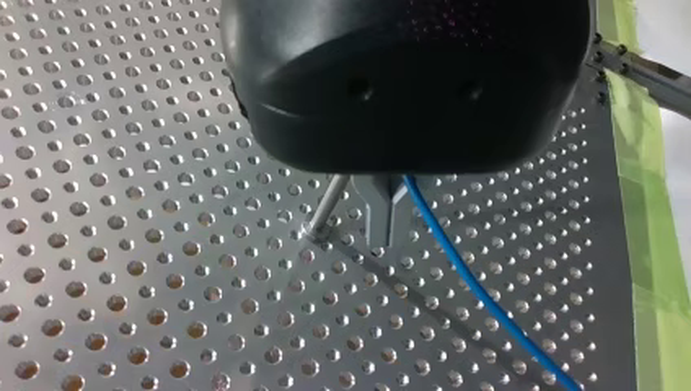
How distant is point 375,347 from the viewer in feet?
0.893

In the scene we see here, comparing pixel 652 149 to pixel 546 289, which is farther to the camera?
pixel 652 149

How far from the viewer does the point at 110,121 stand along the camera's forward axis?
0.951 ft

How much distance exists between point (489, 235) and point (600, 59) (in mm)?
268

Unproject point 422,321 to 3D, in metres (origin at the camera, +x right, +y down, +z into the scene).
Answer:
(0.042, 0.065, 0.288)

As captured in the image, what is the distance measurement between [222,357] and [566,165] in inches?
11.77

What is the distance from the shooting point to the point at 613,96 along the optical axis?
1.508 feet

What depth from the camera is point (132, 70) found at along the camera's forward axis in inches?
12.42

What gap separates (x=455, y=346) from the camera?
0.287 metres

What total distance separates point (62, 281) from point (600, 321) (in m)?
0.318

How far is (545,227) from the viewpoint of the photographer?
355 mm

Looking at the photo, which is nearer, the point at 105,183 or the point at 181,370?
the point at 181,370

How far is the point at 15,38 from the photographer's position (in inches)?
11.81

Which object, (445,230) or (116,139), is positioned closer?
(116,139)

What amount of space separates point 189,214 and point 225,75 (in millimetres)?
112

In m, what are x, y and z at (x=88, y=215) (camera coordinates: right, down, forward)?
(-0.137, 0.003, 0.259)

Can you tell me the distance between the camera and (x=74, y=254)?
0.247 metres

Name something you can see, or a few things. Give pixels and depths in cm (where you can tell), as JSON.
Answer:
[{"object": "thin upright post", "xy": [326, 206], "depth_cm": 26.8}, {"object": "blue cable", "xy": [476, 282]}]
